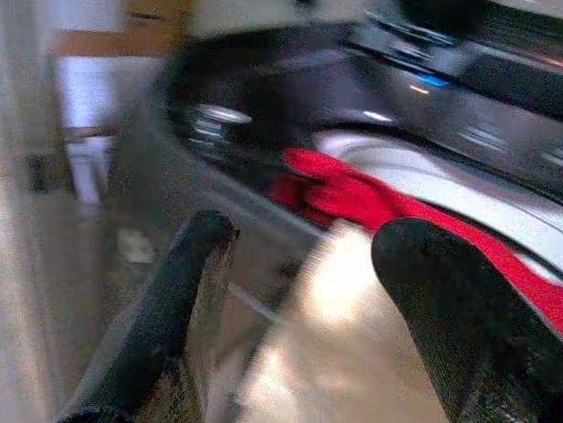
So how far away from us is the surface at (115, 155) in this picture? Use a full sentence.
From the lens, the surface at (115, 155) is about 0.237 m away.
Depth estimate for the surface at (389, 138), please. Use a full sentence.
Measured from the camera, the surface at (389, 138) is 0.490 m away.
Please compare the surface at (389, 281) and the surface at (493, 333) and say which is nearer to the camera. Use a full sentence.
Checking the surface at (389, 281) against the surface at (493, 333), the one with less depth is the surface at (493, 333).
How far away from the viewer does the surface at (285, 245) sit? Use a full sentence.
The surface at (285, 245) sits 0.157 m from the camera.
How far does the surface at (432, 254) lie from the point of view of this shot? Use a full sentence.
Looking through the camera, the surface at (432, 254) is about 0.076 m away.
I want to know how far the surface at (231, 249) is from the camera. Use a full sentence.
The surface at (231, 249) lies at roughly 0.098 m from the camera.
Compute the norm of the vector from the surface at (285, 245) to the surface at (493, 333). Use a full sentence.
The estimated distance from the surface at (493, 333) to the surface at (285, 245) is 0.103 m.
